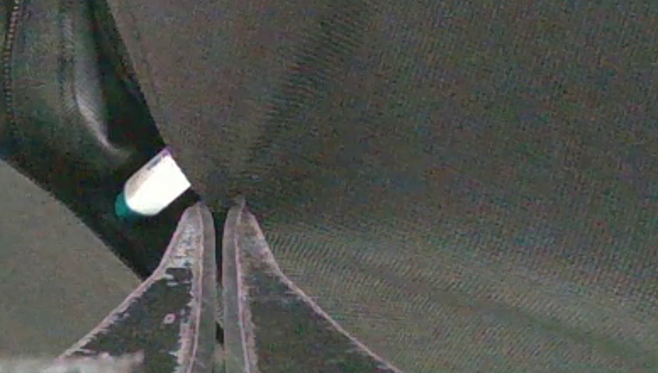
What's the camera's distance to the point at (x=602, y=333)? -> Maybe 22.2 cm.
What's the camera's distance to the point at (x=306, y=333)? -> Maybe 8.7 cm.
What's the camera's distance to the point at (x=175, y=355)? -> Maybe 7.7 cm.
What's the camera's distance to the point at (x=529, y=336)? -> Maybe 22.7 cm.
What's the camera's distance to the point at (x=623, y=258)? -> Maybe 21.3 cm.
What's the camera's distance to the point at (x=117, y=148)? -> Maybe 23.3 cm.
